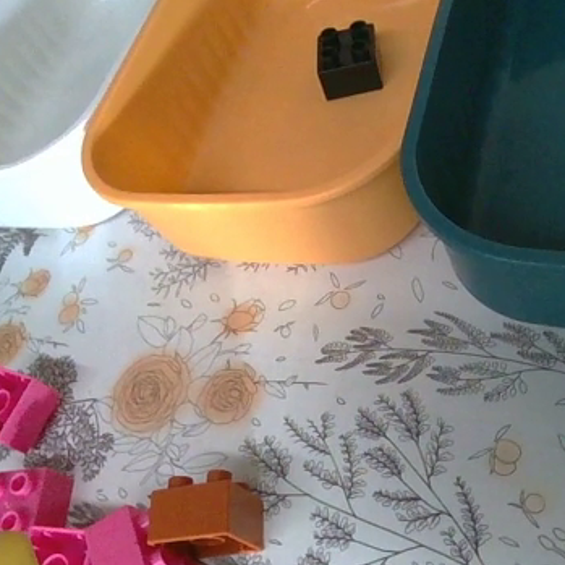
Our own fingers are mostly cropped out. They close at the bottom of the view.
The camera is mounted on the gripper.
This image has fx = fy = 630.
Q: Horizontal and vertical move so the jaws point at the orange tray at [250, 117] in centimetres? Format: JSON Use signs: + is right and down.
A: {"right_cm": -5, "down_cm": -2}
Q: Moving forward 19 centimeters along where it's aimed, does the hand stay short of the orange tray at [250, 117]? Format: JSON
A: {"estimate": true}
